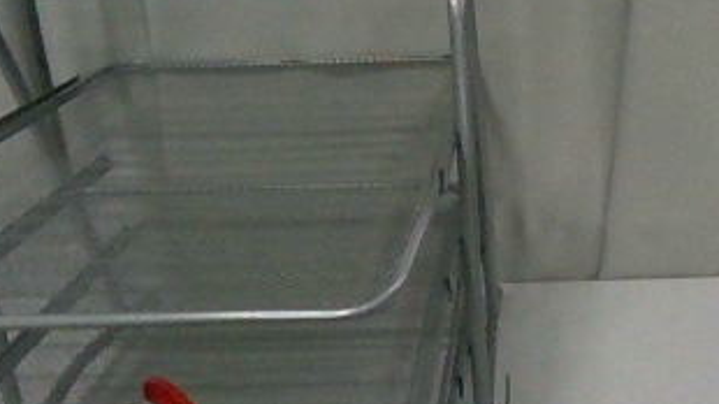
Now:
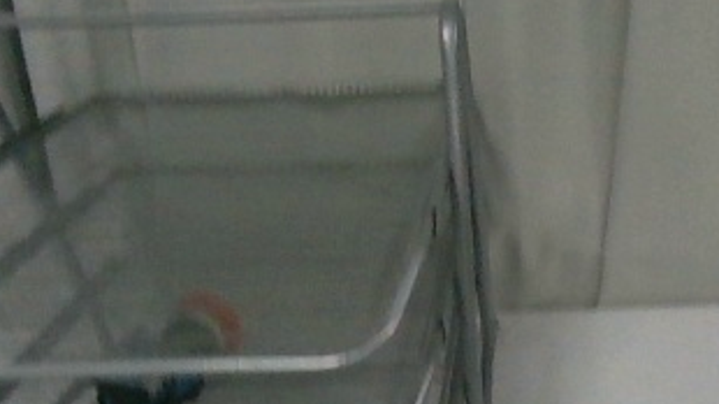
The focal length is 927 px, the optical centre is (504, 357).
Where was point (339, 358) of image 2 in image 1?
[349, 311]
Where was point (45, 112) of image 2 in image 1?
[59, 82]
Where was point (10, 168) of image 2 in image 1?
[28, 131]
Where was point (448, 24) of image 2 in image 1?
out of view
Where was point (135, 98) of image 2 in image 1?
[149, 68]
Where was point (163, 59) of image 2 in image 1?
[176, 29]
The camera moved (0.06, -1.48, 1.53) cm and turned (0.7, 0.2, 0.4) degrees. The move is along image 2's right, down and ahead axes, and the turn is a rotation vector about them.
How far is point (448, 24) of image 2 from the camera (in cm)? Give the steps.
Match in image 1: out of view, so can't triangulate
Estimated depth: about 41.7 cm
